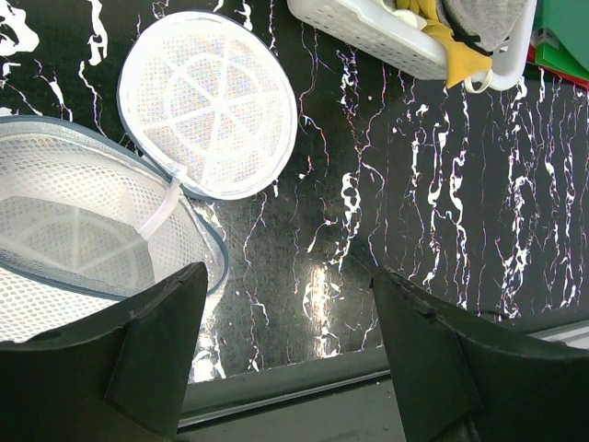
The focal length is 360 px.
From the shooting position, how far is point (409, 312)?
10.4 cm

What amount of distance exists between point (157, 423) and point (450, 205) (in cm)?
44.9

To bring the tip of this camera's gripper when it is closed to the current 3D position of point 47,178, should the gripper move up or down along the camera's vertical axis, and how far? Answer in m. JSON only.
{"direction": "up", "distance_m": 0.050}

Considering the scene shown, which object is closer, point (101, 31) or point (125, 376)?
point (125, 376)

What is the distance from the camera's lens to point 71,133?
0.248 m

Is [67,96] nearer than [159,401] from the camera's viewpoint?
No

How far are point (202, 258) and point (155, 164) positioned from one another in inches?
3.40

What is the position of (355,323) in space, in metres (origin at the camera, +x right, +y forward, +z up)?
(0.068, 0.407, -0.113)

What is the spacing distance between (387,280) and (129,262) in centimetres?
23.7

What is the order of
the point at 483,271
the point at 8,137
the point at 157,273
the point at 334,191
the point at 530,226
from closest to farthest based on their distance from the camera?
the point at 8,137, the point at 157,273, the point at 334,191, the point at 483,271, the point at 530,226

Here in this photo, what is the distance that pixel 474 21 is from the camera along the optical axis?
12.47 inches

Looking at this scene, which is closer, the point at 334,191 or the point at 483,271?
the point at 334,191

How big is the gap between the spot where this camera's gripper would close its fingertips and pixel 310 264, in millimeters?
230

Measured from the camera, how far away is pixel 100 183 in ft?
0.822

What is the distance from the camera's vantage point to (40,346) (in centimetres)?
5.7

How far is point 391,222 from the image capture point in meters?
0.425

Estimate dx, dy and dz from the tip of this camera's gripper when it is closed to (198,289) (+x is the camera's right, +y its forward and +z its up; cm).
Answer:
(-3.4, -1.6, -0.5)

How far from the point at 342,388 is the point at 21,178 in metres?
0.361

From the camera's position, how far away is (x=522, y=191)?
0.537 m

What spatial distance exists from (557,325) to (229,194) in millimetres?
607

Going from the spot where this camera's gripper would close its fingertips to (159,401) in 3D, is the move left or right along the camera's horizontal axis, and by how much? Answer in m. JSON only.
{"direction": "left", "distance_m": 0.036}

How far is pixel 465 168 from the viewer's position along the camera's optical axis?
1.569 ft

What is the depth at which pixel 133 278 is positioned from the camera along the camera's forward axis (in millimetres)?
296

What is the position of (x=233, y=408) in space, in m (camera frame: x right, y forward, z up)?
(-0.061, 0.349, -0.180)

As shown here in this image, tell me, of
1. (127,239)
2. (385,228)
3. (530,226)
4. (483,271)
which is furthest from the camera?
(530,226)

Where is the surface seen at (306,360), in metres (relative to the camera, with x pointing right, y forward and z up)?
(0.012, 0.380, -0.145)

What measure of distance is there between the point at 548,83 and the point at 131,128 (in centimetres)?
61.1
